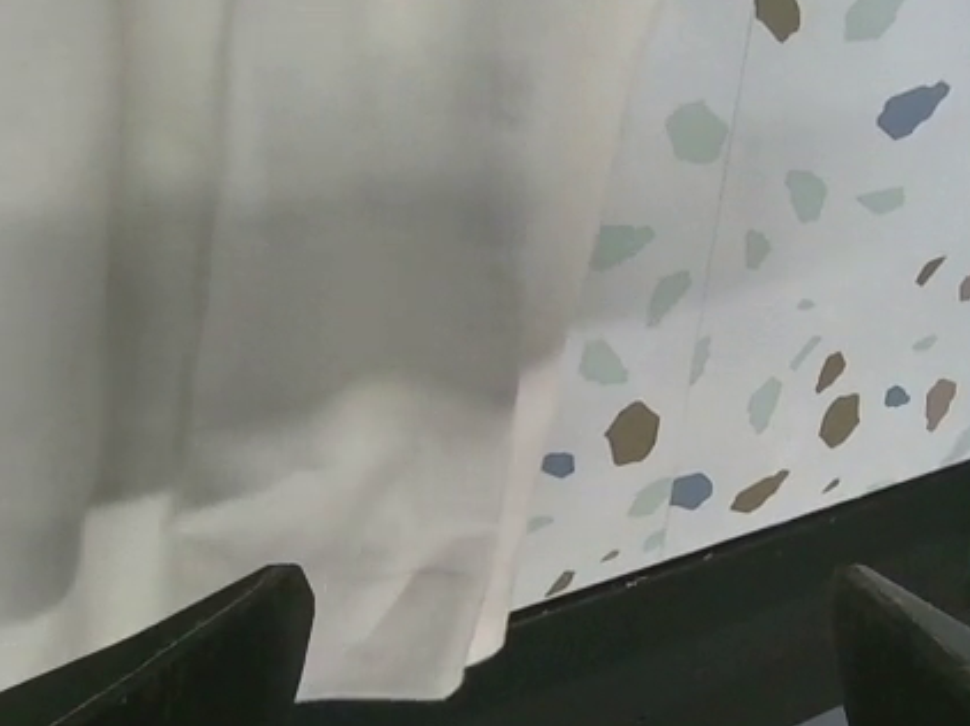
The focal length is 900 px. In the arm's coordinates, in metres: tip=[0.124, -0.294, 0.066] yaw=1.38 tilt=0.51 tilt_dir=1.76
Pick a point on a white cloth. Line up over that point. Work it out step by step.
White cloth: pixel (240, 157)
Where the gripper would land: (453, 410)
Offset right in the image ≈ -0.029 m
Offset up in the image ≈ 0.060 m
Image right, in the arm's axes = (cos(yaw), sin(yaw)) = (cos(1.38), sin(1.38)) = (0.190, 0.982)
Image up, in the arm's axes = (-sin(yaw), cos(yaw)) = (-0.982, 0.190)
Move = offset right × image right + offset up × image up = -0.029 × (0.190, 0.982) + 0.060 × (-0.982, 0.190) = (-0.064, -0.017) m
Target = tip + move = (0.124, -0.294) + (-0.064, -0.017) = (0.060, -0.311) m
Distance to move = √((-0.064)² + (-0.017)²) = 0.066 m
Lined up before moving (within 0.02 m)? 0.066 ≥ 0.02, so no
